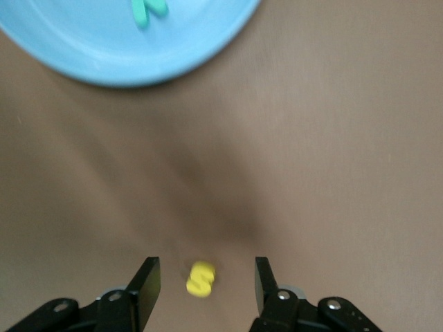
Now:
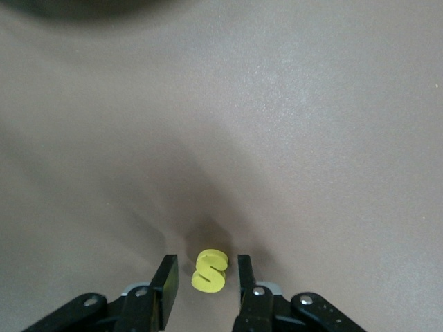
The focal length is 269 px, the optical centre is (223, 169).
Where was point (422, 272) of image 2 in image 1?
[364, 296]
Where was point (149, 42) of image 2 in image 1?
[167, 108]
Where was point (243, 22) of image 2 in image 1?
[241, 98]
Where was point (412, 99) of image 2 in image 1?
[369, 166]
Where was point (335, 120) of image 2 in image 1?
[306, 177]
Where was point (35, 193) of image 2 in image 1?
[75, 211]
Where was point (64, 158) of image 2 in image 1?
[98, 187]
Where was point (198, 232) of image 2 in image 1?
[194, 250]
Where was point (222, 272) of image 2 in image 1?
[209, 280]
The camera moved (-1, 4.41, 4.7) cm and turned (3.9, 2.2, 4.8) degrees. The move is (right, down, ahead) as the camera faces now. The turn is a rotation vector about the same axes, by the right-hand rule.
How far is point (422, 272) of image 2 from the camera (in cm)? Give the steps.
Match in image 1: (364, 296)
Lens distortion: small
Without the rotation = (364, 296) rotated by (-3.9, -2.2, -4.8) degrees = (366, 304)
Parallax in x = 366 - 422 = -56 px
Pixels from centre = 366 - 223 = 143 px
Depth = (focal length * move right - pixels from centre * move ahead) / parallax = (269 * (-1) - 143 * 4.7) / (-56) = (-269 - 672.1) / (-56) = -941.1 / (-56) = 16.8 cm
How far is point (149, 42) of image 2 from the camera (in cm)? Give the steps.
Match in image 1: (167, 108)
Lens distortion: small
Without the rotation = (167, 108) rotated by (-3.9, -2.2, -4.8) degrees = (153, 132)
Parallax in y = 132 - 42 = 90 px
Pixels from centre = 132 - 169 = -37 px
Depth = (focal length * move down - pixels from centre * move ahead) / parallax = (269 * 4.41 - (-37) * 4.7) / 90 = (1186.29 - (-173.9)) / 90 = 1360.19 / 90 = 15.1 cm
